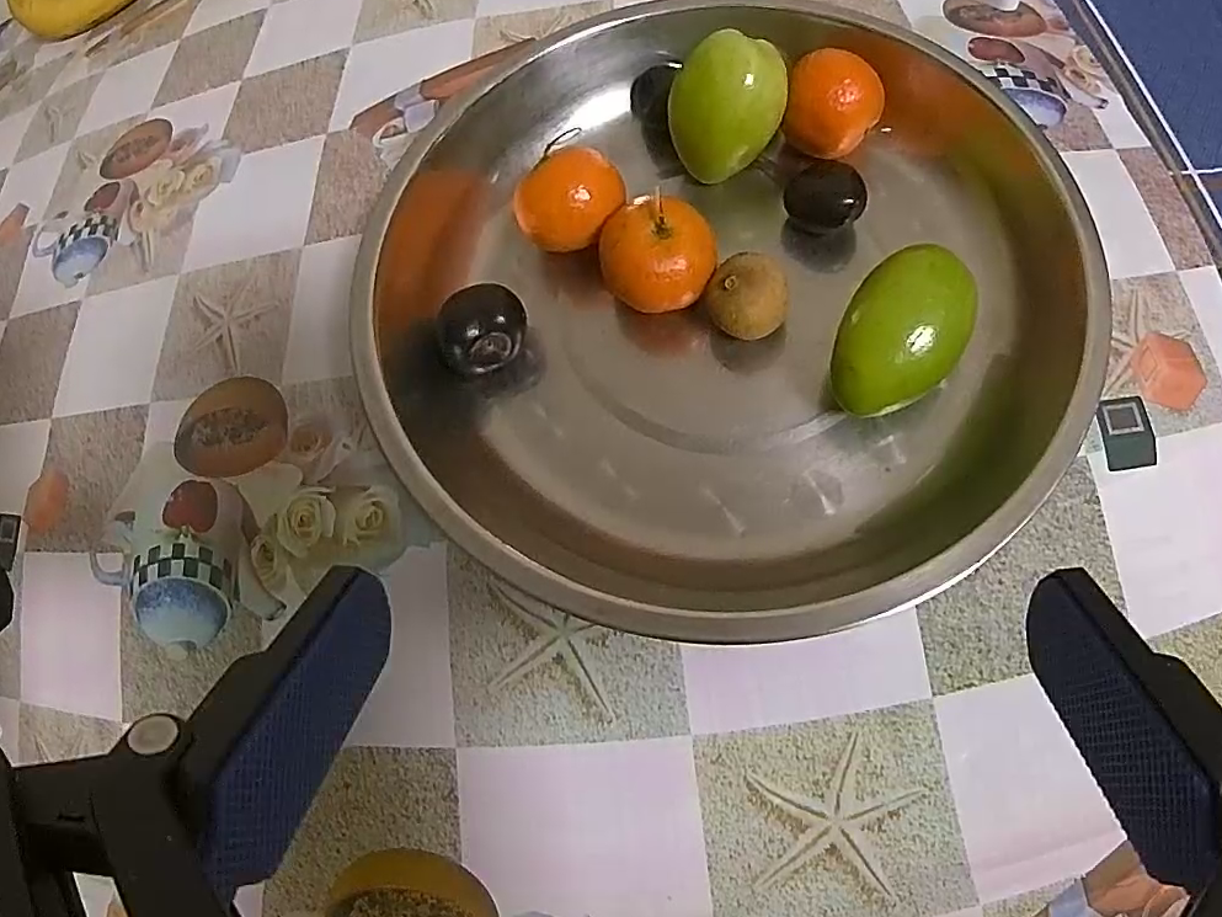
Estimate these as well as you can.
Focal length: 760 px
[request] In a largest-first ranking, would it be wrong to place the metal bowl near 655,475 behind the green fruit near 907,319?
[reply] yes
[request] Which would leave more of the scene visible when the robot holds it up to its camera, the metal bowl near 655,475 or the green fruit near 907,319?
[reply] the green fruit
